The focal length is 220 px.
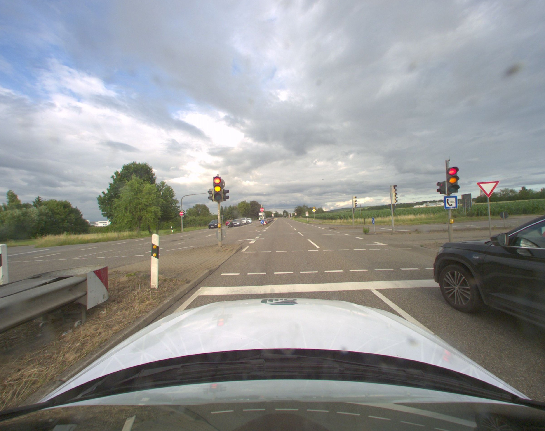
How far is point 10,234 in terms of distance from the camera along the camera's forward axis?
6419 centimetres

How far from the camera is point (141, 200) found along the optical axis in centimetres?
3352

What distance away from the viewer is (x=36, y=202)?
79151 millimetres

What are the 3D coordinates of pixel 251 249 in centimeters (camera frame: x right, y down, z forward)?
(-99, 161, 1055)

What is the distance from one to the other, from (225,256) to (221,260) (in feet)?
3.16

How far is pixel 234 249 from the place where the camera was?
9.83 m

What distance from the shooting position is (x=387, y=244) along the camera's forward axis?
11.1 meters

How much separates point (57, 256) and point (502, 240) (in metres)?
18.6

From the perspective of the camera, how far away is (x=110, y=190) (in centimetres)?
3344

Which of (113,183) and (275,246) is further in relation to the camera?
(113,183)

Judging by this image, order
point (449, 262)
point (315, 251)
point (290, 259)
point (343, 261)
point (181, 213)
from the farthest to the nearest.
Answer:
point (181, 213)
point (315, 251)
point (290, 259)
point (343, 261)
point (449, 262)

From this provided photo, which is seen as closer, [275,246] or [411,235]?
[275,246]

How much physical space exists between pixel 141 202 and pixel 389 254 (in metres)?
32.3

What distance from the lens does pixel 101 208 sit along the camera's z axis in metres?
33.8

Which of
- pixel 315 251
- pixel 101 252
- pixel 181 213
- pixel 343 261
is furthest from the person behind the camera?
pixel 181 213

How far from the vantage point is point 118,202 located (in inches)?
1224

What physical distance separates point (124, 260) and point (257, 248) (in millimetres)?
5611

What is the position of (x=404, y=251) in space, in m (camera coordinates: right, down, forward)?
(5.46, 1.48, 8.99)

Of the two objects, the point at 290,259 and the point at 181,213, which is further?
the point at 181,213

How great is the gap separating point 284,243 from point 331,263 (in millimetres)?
5631

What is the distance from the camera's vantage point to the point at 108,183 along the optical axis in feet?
116

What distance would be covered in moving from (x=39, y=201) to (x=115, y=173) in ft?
235

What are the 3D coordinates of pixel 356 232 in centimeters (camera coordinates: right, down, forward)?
(770, 151, 2000)
